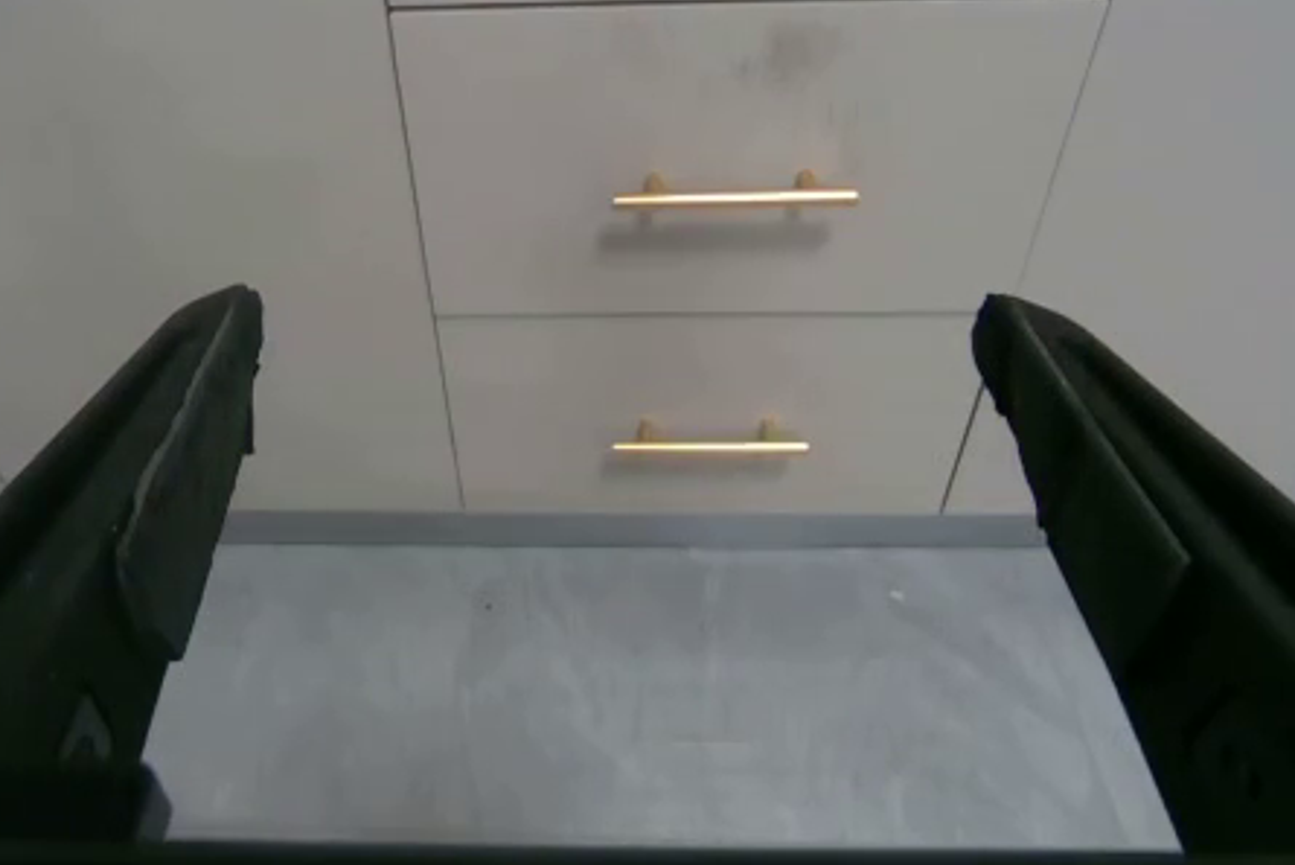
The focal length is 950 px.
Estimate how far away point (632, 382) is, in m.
0.76
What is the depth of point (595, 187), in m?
0.64
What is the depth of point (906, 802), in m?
0.70
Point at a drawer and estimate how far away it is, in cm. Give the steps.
Location: (903, 97)
Endpoints: (414, 165), (1057, 153)
Span in the image = √((1057 − 414)² + (165 − 153)²) = 643 px
Real span ≈ 42.6 cm
Depth = focal length × real span ÷ span in the image = 950 × 42.6 ÷ 643 = 62.9 cm
